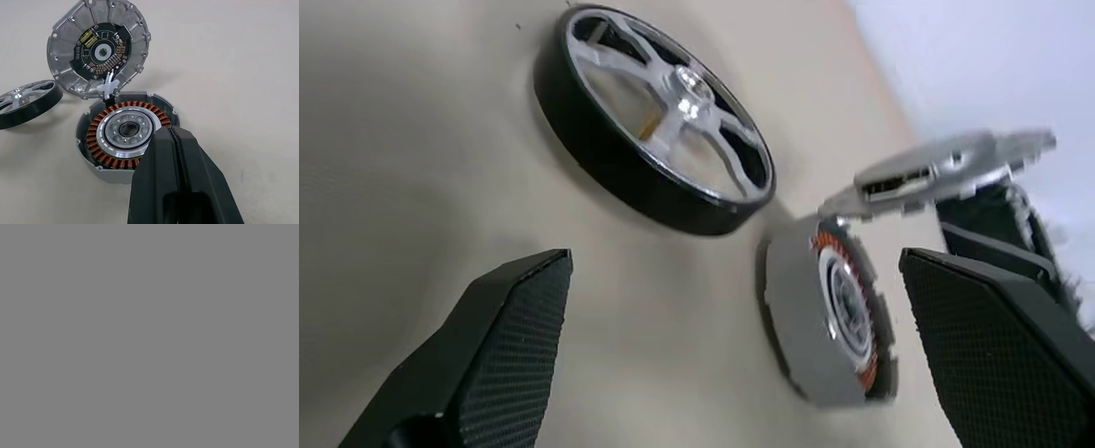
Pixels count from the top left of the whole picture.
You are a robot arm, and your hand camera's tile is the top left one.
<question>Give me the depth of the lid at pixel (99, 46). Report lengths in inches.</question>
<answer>Around 6.4 in.</answer>
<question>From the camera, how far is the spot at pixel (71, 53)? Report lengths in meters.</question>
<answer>Around 0.152 m.</answer>
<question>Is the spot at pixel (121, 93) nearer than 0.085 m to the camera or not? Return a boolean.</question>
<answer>false</answer>
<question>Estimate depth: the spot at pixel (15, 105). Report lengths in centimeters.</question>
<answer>19.5 cm from the camera.</answer>
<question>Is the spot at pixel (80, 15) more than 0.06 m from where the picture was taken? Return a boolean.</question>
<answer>true</answer>
